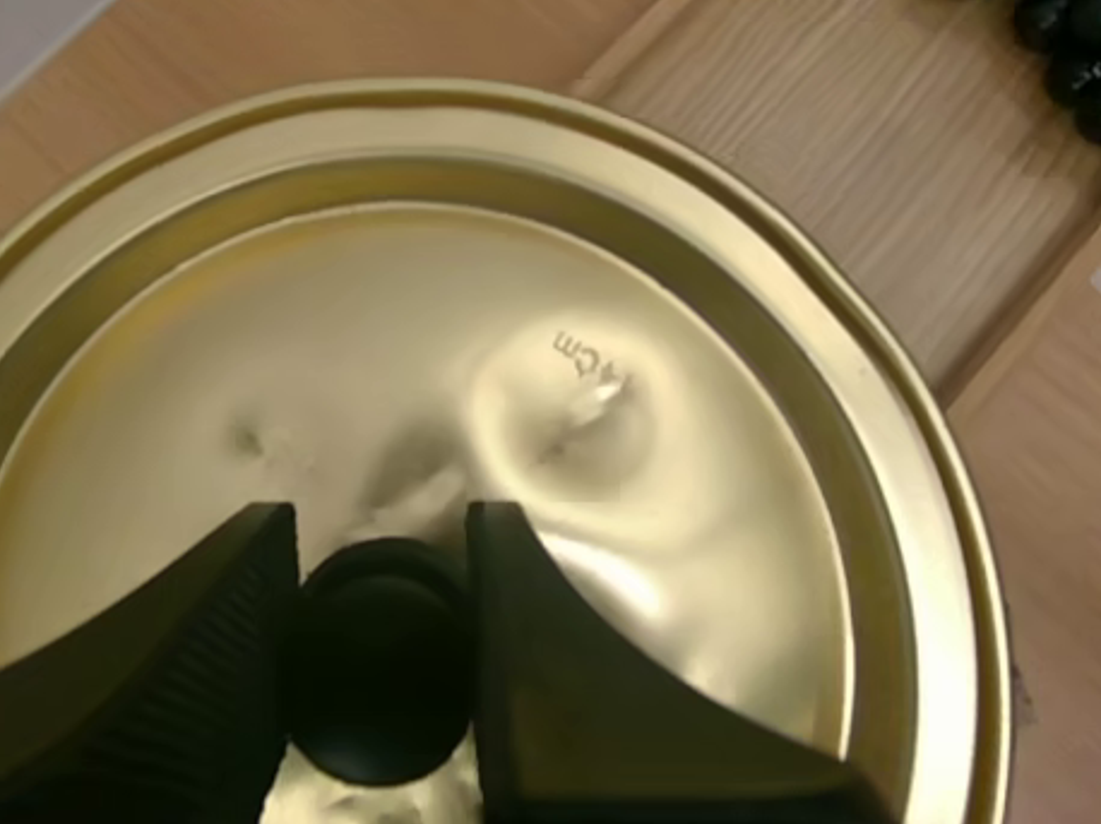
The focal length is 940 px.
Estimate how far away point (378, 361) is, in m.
0.149
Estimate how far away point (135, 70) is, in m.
0.325
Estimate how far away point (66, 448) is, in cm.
14.6
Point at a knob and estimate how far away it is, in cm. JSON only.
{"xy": [381, 671], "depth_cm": 11.4}
